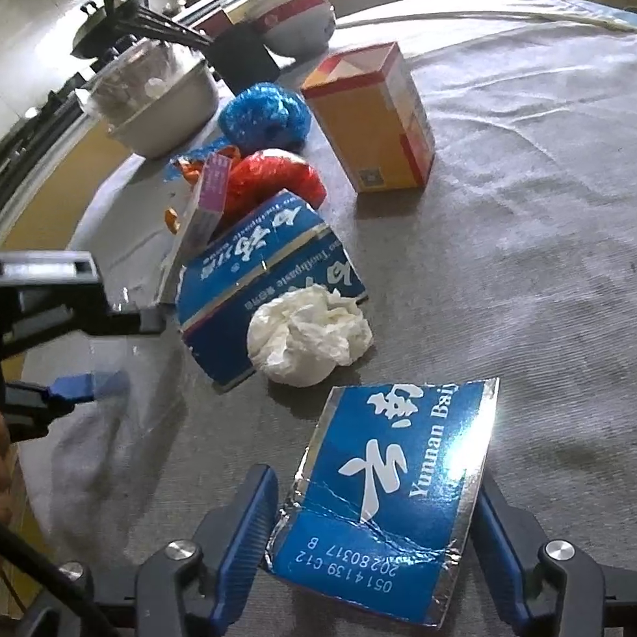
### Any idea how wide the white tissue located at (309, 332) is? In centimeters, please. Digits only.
5.1

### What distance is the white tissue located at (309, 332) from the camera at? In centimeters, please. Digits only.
14.4

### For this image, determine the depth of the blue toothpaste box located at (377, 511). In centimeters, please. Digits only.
10.5

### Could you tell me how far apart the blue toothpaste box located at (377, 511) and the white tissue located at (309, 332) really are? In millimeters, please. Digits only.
69

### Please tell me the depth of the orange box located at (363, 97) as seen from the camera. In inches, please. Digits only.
6.6

